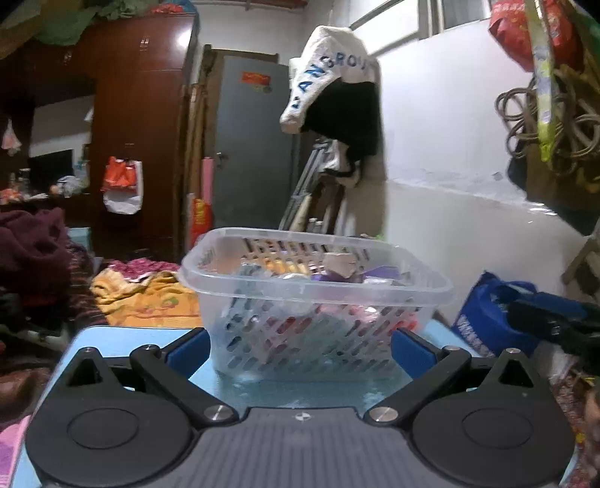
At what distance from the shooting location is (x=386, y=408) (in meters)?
0.061

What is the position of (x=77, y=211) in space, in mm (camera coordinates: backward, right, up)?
(-1824, -1939, 475)

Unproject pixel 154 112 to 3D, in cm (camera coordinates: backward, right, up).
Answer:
(-177.7, -117.5, 123.7)

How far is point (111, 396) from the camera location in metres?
0.054

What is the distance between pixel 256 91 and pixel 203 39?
927 mm

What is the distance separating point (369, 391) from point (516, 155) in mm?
541

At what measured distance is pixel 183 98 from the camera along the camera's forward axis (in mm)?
1916

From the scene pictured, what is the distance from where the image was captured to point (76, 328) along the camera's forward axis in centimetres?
64.9

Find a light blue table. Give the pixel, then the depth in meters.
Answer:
(113, 338), 0.308 meters

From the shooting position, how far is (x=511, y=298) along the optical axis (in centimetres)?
61.5

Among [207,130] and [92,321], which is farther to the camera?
[207,130]

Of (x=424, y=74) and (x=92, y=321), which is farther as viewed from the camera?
(x=424, y=74)

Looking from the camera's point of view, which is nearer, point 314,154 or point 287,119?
point 287,119

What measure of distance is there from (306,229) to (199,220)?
1.106m

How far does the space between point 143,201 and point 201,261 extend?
7.061ft

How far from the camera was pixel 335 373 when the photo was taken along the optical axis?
0.294 metres

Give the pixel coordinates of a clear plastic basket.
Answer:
[315, 289]

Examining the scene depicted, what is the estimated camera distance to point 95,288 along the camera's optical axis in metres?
0.910

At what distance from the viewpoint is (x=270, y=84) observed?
7.404 ft
